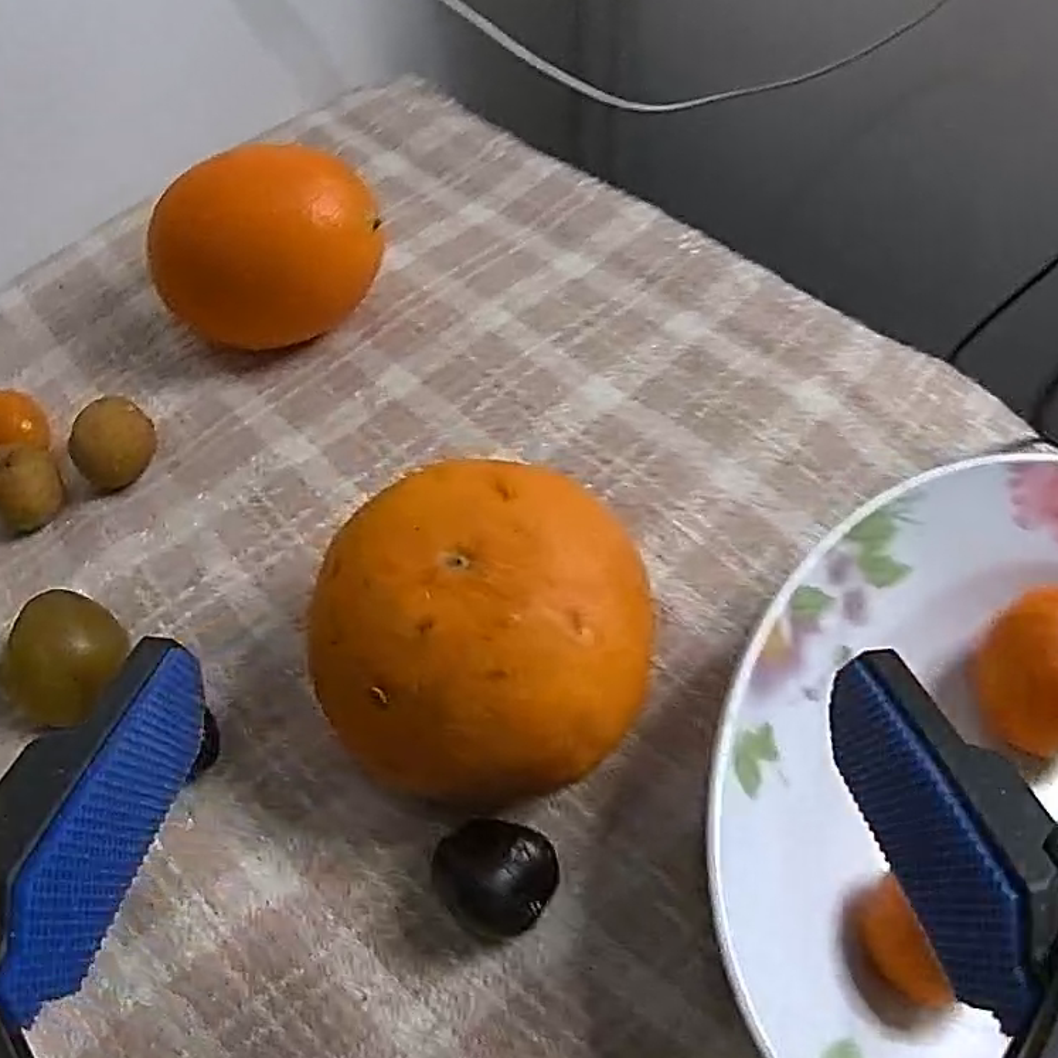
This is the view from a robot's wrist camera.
Measured from the camera, the floral plate near (939, 570) is 186 millimeters away.
The large orange near (483, 601) measures 69 millimeters across.
